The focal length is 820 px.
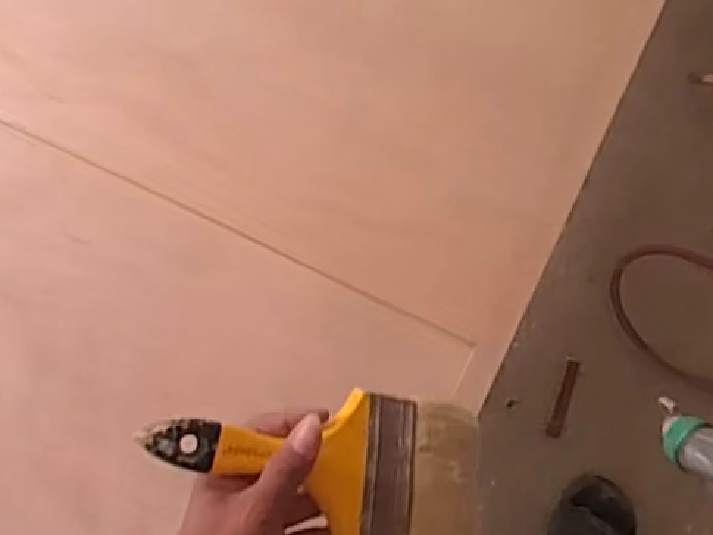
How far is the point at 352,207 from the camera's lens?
24.72 inches

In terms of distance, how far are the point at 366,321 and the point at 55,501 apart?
0.27 metres

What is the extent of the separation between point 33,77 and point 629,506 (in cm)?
98.6

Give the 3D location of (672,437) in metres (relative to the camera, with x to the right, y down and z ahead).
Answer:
(0.160, 0.085, 0.422)

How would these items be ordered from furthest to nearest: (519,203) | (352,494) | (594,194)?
1. (594,194)
2. (519,203)
3. (352,494)

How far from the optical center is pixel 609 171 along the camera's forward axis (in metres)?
1.18

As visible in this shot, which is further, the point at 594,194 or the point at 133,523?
the point at 594,194

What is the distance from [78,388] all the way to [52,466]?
0.192 ft

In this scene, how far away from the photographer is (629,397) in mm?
1211

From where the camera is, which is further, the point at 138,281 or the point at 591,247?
the point at 591,247

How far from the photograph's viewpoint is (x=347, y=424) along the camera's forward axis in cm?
52.2

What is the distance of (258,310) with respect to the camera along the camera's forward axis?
0.64 m

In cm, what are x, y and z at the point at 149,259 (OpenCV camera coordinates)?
(-16.1, -0.6, 63.4)

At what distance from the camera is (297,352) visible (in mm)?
635

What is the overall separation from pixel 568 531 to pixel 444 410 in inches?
28.90

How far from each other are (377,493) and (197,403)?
0.18 metres

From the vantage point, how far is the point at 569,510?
1.19m

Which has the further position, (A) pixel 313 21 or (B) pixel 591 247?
(B) pixel 591 247

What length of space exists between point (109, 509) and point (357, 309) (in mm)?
238

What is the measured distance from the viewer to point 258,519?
18.11 inches

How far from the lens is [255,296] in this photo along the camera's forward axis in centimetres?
63.8

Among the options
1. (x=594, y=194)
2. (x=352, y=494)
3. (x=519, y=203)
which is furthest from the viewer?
(x=594, y=194)

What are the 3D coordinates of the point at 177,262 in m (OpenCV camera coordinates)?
(-0.139, -0.004, 0.634)
